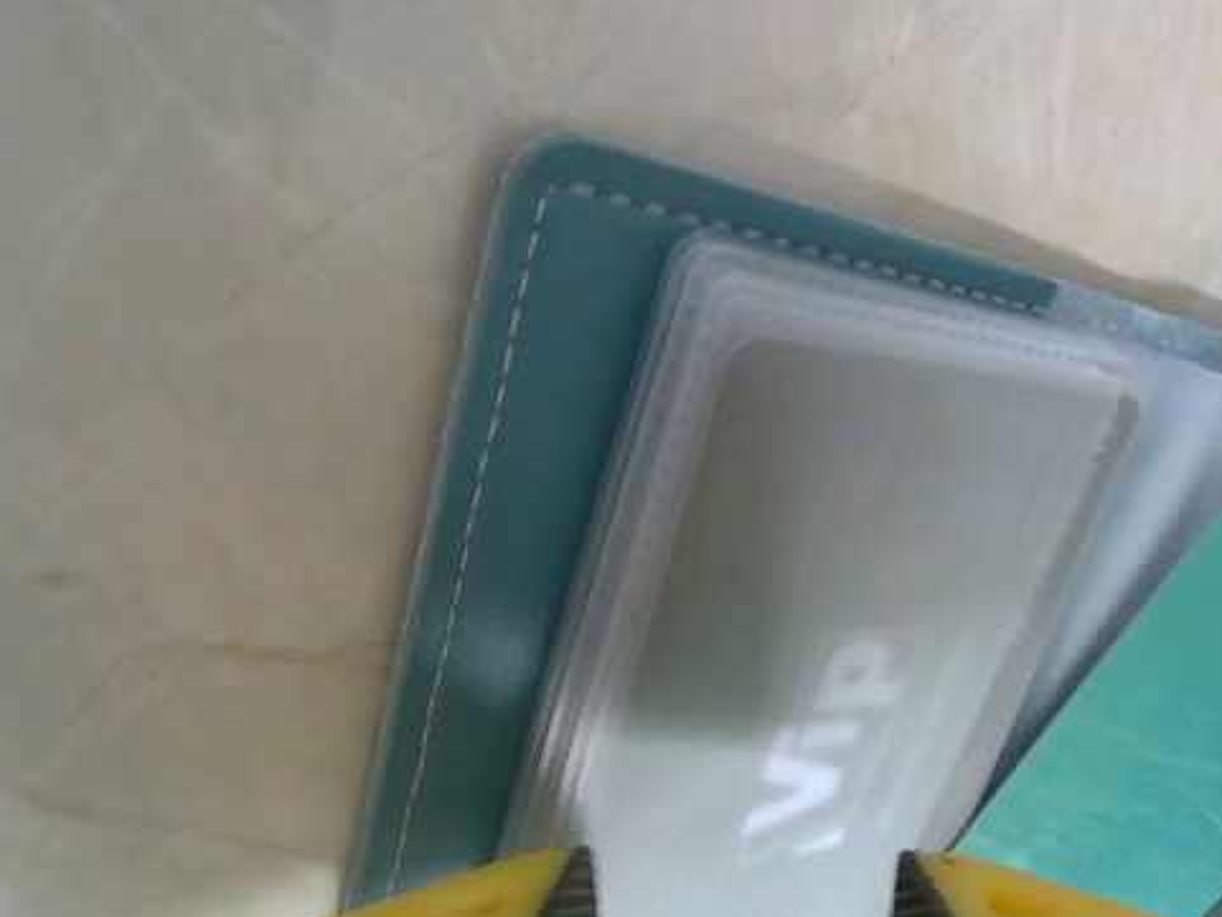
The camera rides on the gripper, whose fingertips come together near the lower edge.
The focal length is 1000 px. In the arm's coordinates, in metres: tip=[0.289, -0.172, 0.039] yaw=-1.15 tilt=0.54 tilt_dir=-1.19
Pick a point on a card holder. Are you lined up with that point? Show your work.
Card holder: at (486, 552)
Spot straight below the gripper: (690, 833)
Gap right in the picture ≈ -0.015 m
Gap up in the picture ≈ 0.034 m
Picture right, in the arm's axes = (cos(yaw), sin(yaw)) = (cos(-1.15), sin(-1.15)) = (0.408, -0.913)
Picture up, in the arm's axes = (-sin(yaw), cos(yaw)) = (0.913, 0.408)
Move = gap right * picture right + gap up * picture up = -0.015 * (0.408, -0.913) + 0.034 * (0.913, 0.408) = (0.025, 0.028) m
New position = tip + move = (0.289, -0.172) + (0.025, 0.028) = (0.314, -0.144) m
Distance to move = sqrt(0.025^2 + 0.028^2) = 0.038 m
Lined up (within 0.02 m)? 0.038 >= 0.02, so no
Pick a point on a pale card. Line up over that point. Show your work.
Pale card: at (829, 679)
Spot straight below the gripper: (690, 833)
Gap right in the picture ≈ 0.015 m
Gap up in the picture ≈ 0.014 m
Picture right, in the arm's axes = (cos(yaw), sin(yaw)) = (cos(-1.15), sin(-1.15)) = (0.408, -0.913)
Picture up, in the arm's axes = (-sin(yaw), cos(yaw)) = (0.913, 0.408)
Move = gap right * picture right + gap up * picture up = 0.015 * (0.408, -0.913) + 0.014 * (0.913, 0.408) = (0.019, -0.008) m
New position = tip + move = (0.289, -0.172) + (0.019, -0.008) = (0.308, -0.180) m
Distance to move = sqrt(0.019^2 + (-0.008)^2) = 0.021 m
Lined up before the move (within 0.02 m)? 0.021 >= 0.02, so no
